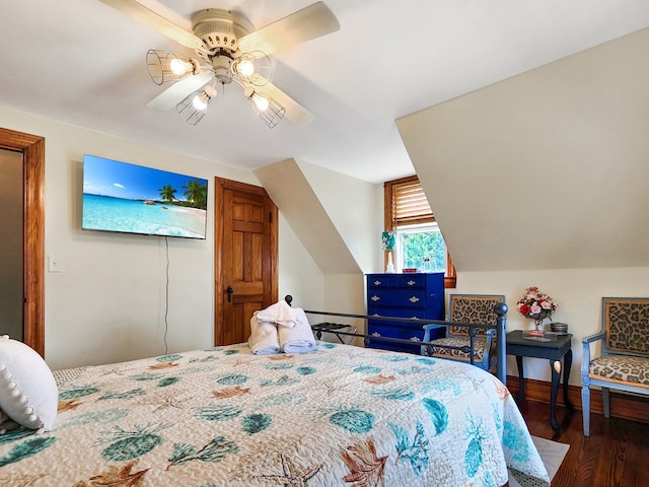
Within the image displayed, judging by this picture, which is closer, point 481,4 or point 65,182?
point 481,4

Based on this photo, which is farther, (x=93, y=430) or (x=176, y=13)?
(x=176, y=13)

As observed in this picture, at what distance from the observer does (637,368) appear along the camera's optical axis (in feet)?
7.75

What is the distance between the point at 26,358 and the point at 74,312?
1.91 meters

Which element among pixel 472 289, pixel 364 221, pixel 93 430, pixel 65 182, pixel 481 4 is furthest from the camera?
pixel 364 221

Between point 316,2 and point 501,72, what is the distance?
1.26 metres

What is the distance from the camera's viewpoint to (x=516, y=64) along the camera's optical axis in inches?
79.1

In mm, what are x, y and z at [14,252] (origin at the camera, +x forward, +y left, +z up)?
(2475, 2148, -60)

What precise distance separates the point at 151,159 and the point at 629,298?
414 cm

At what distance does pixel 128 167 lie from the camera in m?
2.85

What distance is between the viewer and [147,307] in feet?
10.1

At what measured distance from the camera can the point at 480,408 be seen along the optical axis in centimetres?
144

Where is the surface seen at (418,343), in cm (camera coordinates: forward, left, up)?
(224, -59, -63)

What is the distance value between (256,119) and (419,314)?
2.38 meters

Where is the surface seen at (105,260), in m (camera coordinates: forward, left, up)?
(2.88, 1.76, -0.13)

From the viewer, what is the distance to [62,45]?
1.79 m

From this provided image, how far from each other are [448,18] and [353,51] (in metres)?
0.48

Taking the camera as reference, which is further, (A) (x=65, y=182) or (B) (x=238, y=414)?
(A) (x=65, y=182)

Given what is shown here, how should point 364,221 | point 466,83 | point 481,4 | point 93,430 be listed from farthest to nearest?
point 364,221, point 466,83, point 481,4, point 93,430

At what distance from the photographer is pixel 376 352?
210 centimetres

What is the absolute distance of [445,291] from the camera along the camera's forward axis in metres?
3.88

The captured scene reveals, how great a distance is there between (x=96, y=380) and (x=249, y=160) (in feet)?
8.41

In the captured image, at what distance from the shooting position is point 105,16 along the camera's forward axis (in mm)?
1600
